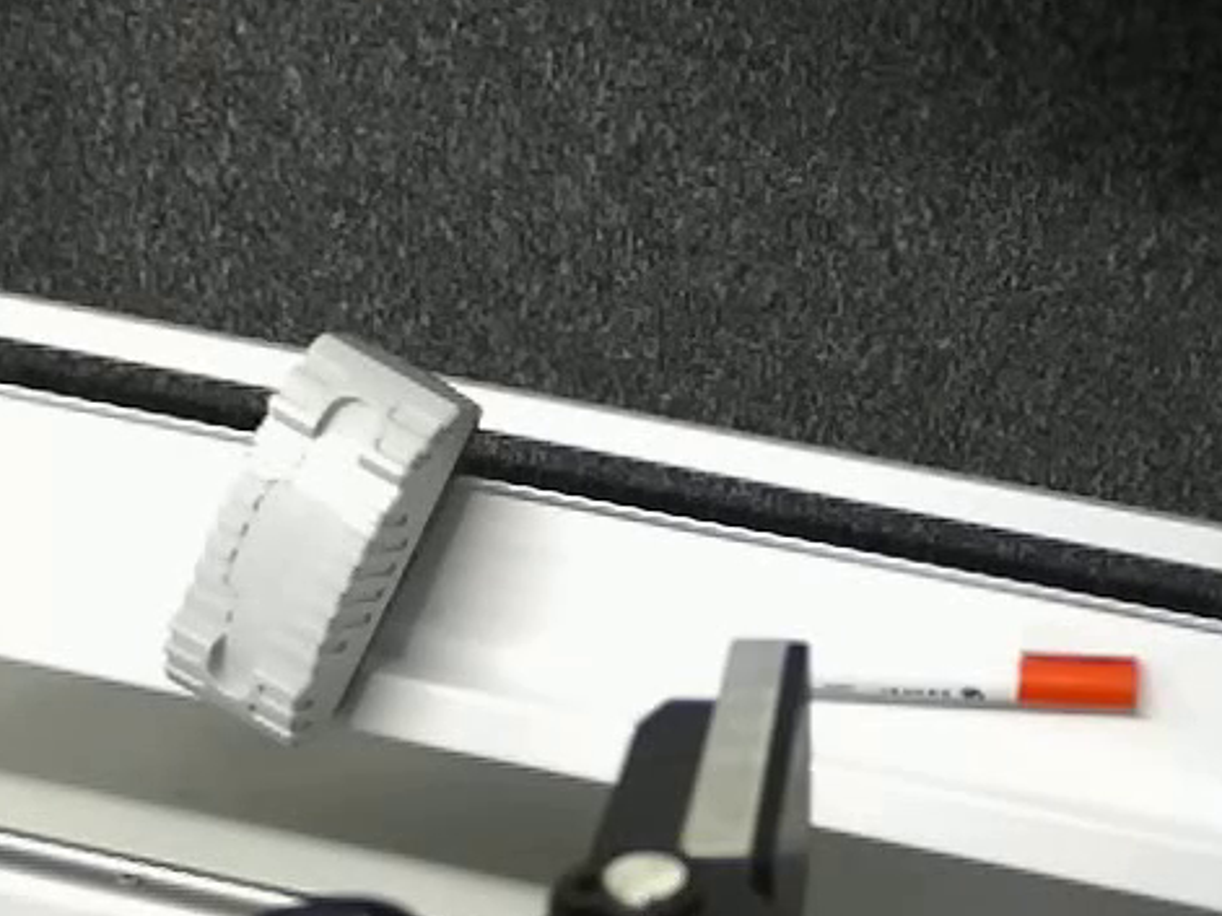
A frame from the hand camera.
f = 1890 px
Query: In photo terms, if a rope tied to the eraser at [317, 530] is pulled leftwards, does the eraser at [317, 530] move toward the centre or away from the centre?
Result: Away from the centre.
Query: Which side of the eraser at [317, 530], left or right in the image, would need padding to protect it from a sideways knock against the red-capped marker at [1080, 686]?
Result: Right.
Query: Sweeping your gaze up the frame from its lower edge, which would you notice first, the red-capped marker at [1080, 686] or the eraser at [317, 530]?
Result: The red-capped marker.
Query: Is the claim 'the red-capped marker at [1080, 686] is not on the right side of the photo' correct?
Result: No.
